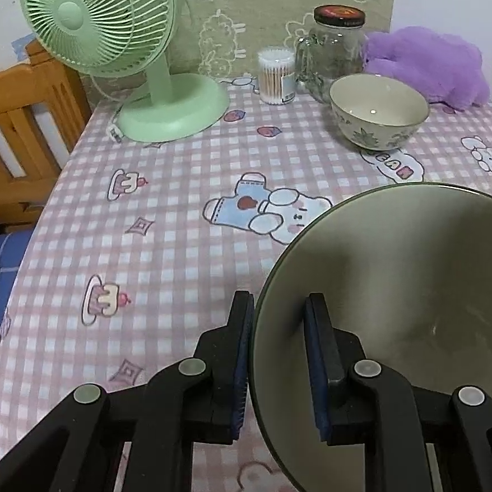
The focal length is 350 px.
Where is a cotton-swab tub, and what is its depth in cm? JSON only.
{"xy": [276, 75], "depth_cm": 45.2}
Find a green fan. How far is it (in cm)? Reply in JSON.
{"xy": [105, 17], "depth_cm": 26.5}
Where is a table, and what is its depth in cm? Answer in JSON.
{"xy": [172, 185], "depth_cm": 38.4}
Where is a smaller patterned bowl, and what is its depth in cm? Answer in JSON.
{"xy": [377, 112], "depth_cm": 42.3}
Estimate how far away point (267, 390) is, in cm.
9.0
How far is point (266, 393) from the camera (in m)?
0.090
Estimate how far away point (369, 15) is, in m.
0.479
